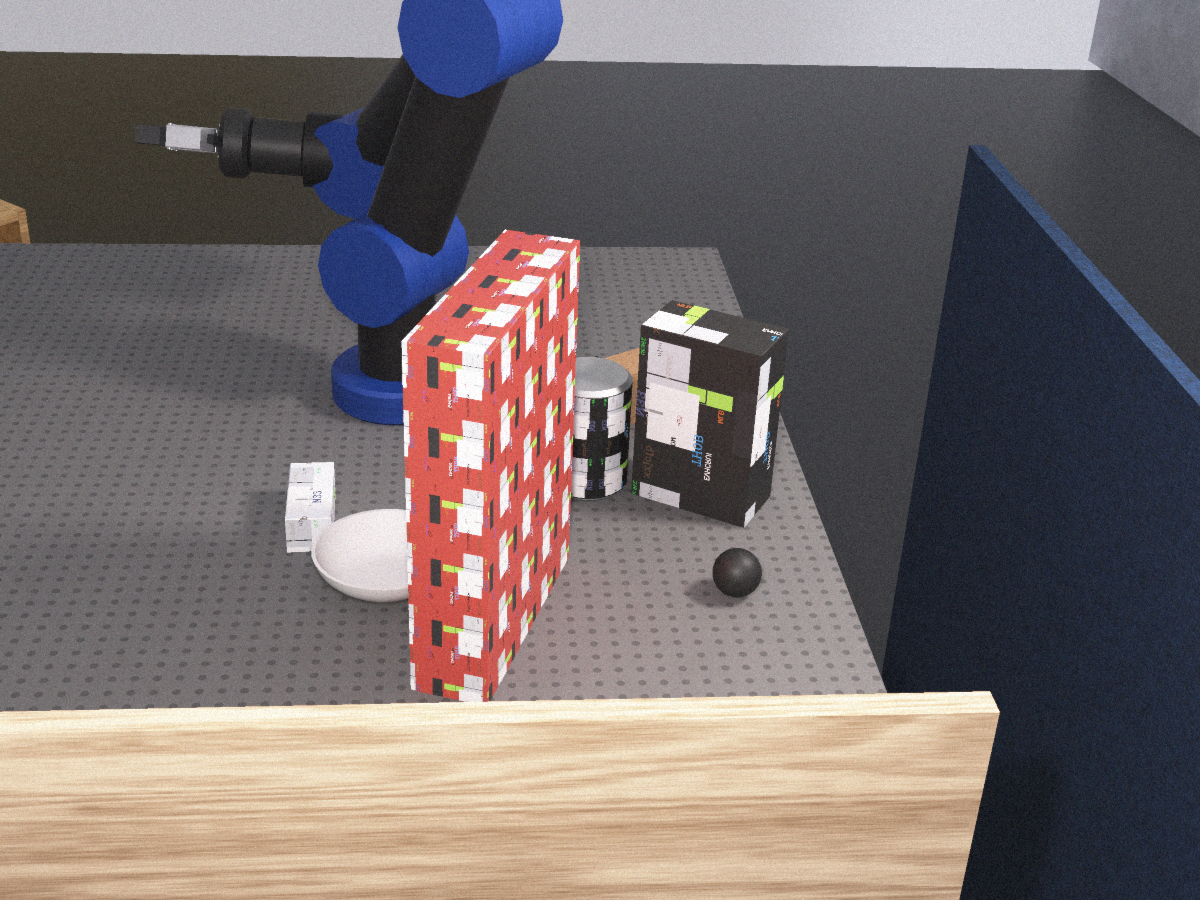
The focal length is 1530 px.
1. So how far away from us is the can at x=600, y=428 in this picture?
4.3 ft.
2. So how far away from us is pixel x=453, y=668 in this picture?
3.6 ft.
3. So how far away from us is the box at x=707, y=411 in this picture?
4.2 ft.
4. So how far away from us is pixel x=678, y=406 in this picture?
4.3 ft.
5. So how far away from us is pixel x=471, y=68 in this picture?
4.1 ft.
